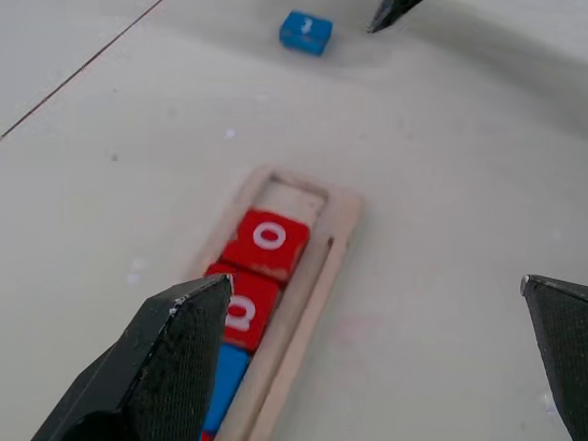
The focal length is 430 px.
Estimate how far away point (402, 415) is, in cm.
16.7
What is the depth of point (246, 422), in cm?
15.5
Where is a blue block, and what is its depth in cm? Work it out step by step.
Pixel: (304, 31)
Edge pixels: (282, 25), (328, 40)
Size in pixels = sqrt((328 - 282)^2 + (40 - 25)^2) = 48 px
Real size ≈ 3.2 cm
Distance from the camera = focal length * real size / size in pixels = 430 * 3.2 / 48 = 28.7 cm
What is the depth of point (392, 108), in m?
0.27
